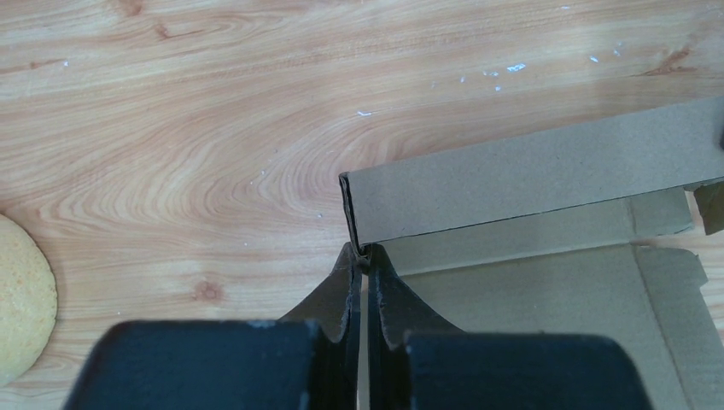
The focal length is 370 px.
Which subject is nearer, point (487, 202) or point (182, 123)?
point (487, 202)

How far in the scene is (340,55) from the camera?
189mm

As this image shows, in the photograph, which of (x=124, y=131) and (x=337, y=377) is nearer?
(x=337, y=377)

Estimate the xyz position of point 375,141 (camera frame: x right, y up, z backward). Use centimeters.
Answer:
(0.3, 3.4, -18.9)

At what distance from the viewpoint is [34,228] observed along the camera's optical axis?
204 millimetres

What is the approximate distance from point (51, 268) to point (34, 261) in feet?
0.034

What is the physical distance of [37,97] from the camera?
20.2cm

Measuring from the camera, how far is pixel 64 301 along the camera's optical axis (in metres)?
0.204

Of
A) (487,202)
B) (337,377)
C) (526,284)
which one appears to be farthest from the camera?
(526,284)

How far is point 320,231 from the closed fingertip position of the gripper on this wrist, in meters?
0.050

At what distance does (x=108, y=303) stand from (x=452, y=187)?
203 mm

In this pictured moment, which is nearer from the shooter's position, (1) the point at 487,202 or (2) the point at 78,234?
(1) the point at 487,202

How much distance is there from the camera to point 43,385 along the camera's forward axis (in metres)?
0.207

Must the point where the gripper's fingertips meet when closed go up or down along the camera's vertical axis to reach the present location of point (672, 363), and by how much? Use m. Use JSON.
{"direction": "down", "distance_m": 0.058}

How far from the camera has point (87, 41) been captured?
19.9 centimetres

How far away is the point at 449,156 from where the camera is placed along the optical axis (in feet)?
0.362

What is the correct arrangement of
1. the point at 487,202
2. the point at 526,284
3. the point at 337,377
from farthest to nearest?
the point at 526,284
the point at 487,202
the point at 337,377

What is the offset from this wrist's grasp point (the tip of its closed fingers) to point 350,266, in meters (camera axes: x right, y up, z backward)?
(-0.004, -0.001, 0.033)

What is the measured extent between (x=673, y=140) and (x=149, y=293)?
9.38 inches

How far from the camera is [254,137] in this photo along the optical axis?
194 millimetres

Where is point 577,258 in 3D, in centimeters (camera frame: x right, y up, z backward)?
(10.4, -2.5, -18.3)

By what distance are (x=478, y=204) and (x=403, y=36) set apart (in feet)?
0.389

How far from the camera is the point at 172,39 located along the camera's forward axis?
19.5 cm

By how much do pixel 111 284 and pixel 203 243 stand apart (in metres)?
0.059

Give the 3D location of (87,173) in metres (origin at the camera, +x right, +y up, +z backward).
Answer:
(-0.155, 0.019, -0.201)

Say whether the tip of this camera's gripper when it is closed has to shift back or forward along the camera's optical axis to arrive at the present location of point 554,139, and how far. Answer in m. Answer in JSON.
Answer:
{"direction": "back", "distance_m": 0.040}
